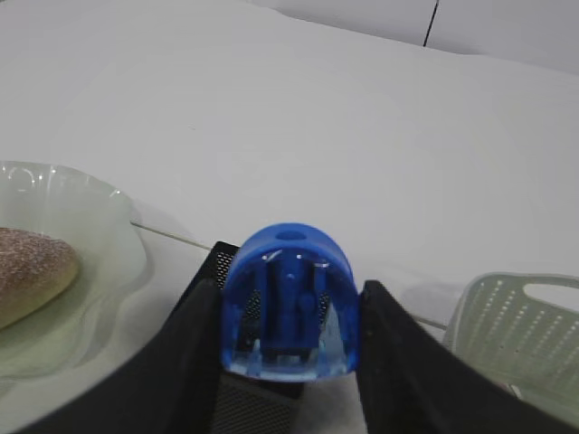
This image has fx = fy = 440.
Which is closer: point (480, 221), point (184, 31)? point (480, 221)
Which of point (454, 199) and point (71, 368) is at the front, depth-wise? point (71, 368)
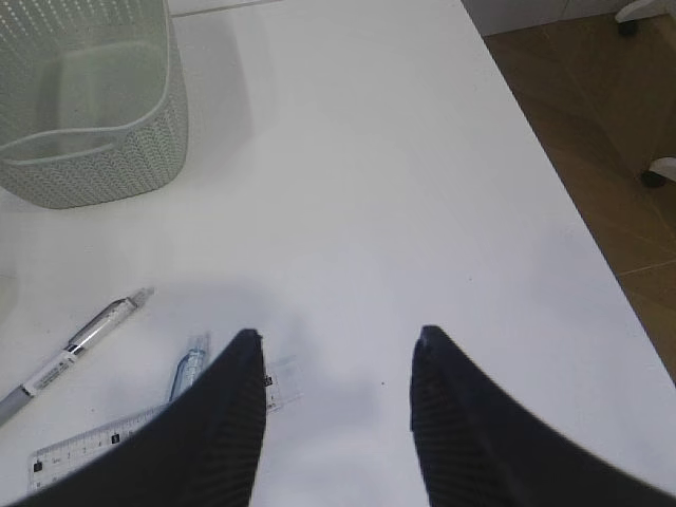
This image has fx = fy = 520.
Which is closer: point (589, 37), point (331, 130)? point (331, 130)
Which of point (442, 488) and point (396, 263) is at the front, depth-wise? point (442, 488)
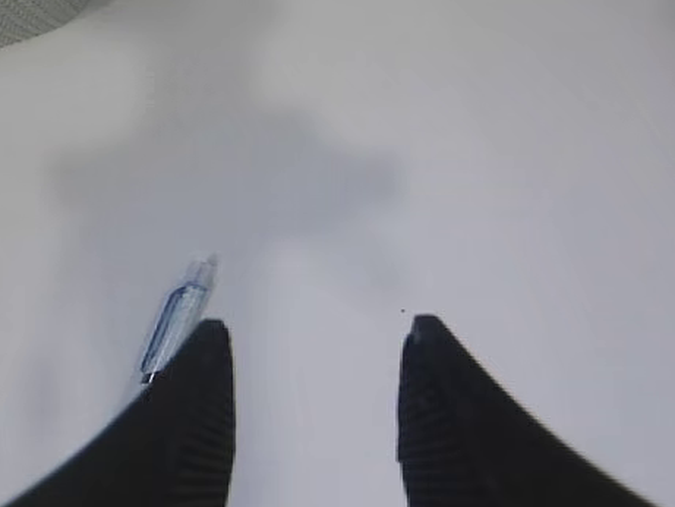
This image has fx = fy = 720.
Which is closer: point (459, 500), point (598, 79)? point (459, 500)
